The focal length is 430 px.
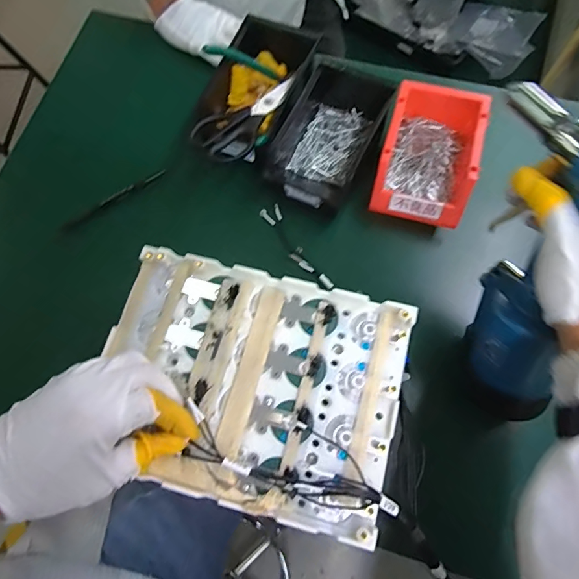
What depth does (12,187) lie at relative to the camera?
0.594 meters

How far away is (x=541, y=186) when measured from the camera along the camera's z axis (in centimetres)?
30.5

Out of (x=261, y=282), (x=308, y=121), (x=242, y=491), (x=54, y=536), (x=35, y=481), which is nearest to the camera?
(x=35, y=481)

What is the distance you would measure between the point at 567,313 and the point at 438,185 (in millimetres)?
278

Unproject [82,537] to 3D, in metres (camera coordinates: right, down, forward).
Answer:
(-0.225, 0.270, 0.466)

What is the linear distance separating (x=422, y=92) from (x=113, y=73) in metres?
0.453

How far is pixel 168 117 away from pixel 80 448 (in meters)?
0.553

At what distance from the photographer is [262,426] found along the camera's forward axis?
1.070 ft

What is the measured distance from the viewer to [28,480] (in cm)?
25.3

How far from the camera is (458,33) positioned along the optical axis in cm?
148.8

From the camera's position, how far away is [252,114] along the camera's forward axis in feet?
1.824

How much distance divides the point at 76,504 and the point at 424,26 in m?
1.753

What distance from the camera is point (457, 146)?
550 mm

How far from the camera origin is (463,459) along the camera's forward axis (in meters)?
0.481

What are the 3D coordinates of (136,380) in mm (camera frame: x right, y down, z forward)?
(-103, 61, 288)

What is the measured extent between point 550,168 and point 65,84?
634 millimetres

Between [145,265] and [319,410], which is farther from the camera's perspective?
[145,265]

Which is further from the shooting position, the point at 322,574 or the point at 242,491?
the point at 322,574

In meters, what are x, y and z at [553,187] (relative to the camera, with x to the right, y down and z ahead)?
(0.186, -0.072, 0.302)

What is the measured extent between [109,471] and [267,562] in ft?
3.368

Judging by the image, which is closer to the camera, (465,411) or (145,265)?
(145,265)

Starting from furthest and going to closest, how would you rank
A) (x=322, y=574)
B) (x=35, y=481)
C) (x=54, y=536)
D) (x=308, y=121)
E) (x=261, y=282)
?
1. (x=322, y=574)
2. (x=308, y=121)
3. (x=54, y=536)
4. (x=261, y=282)
5. (x=35, y=481)

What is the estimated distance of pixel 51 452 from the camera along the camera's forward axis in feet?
0.826
